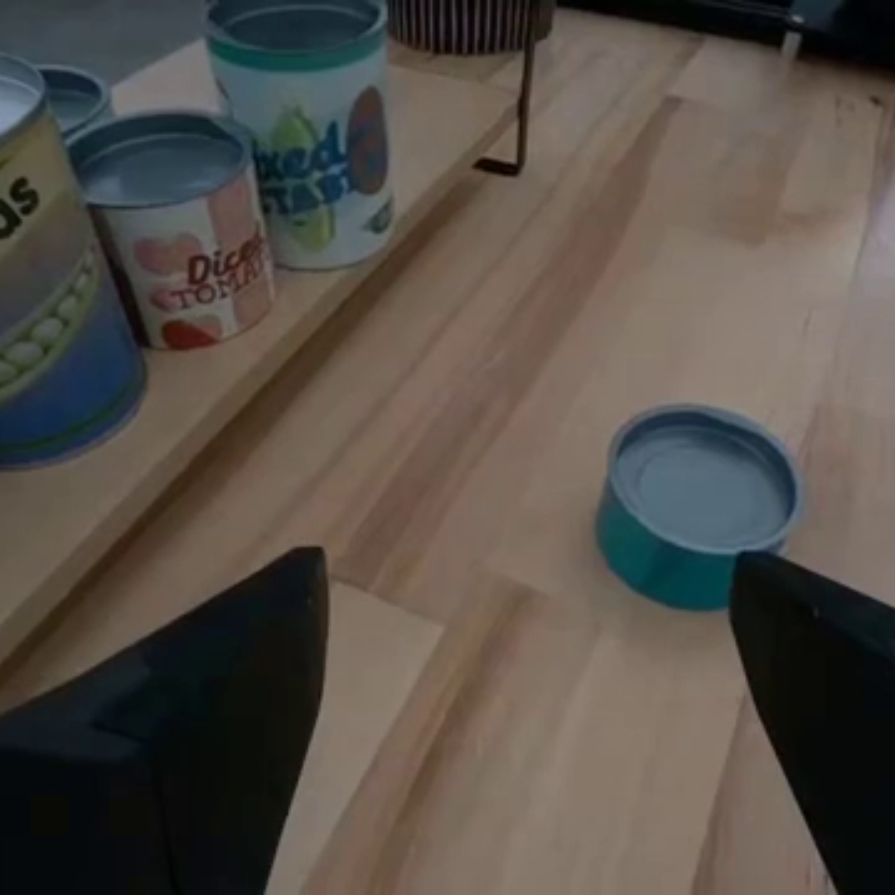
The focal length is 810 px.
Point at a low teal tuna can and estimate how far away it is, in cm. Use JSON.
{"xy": [697, 505], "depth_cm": 27.5}
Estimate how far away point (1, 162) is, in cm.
20.3
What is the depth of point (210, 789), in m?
0.067
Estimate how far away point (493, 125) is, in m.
0.421
